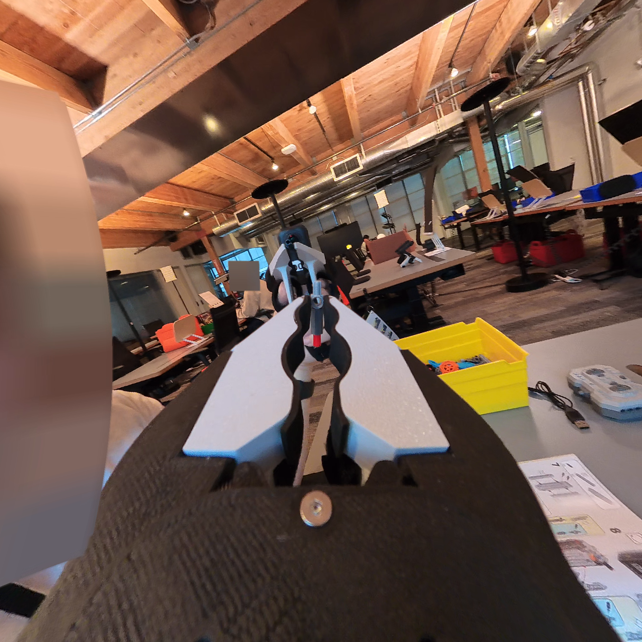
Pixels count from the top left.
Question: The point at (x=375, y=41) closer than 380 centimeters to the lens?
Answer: yes

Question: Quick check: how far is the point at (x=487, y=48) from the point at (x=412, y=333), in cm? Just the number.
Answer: 569.2

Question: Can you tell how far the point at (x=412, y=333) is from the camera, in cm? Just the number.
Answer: 227.5

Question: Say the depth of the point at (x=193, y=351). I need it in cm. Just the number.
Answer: 250.4

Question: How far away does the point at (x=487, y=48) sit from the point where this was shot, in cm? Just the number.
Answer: 460.4

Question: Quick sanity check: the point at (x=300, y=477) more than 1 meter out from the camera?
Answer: no

